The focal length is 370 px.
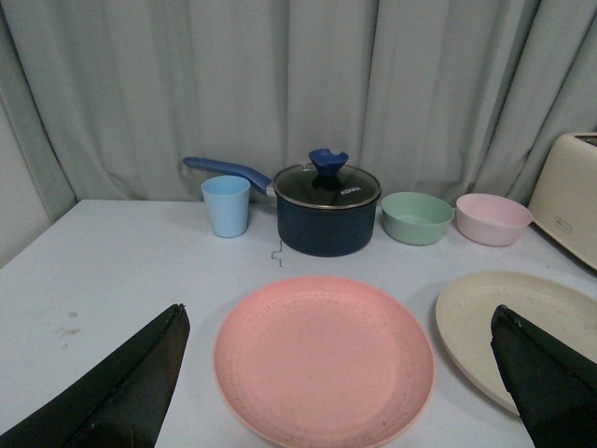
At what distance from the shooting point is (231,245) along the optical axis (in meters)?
0.601

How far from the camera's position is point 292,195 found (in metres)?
0.554

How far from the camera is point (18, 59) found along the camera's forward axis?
564mm

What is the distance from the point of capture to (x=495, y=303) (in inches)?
18.79

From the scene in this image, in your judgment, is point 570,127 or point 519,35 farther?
point 570,127

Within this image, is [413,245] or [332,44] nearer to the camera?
[332,44]

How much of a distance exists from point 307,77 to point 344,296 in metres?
0.333

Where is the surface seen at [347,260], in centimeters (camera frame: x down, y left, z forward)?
(4.8, -7.6, 57.3)

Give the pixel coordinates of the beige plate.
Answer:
(485, 327)

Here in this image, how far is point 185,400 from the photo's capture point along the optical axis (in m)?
0.368

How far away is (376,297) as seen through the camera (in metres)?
0.468

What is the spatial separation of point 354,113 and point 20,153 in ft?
1.751

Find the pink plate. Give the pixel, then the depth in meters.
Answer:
(326, 358), 0.410 meters

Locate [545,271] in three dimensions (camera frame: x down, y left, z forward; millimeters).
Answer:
(63, -373, 557)

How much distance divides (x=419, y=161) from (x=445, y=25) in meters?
0.212

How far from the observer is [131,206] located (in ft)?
2.318

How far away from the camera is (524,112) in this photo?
1.970 feet

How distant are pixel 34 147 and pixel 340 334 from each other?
57.3cm

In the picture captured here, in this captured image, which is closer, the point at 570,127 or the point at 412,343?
the point at 412,343
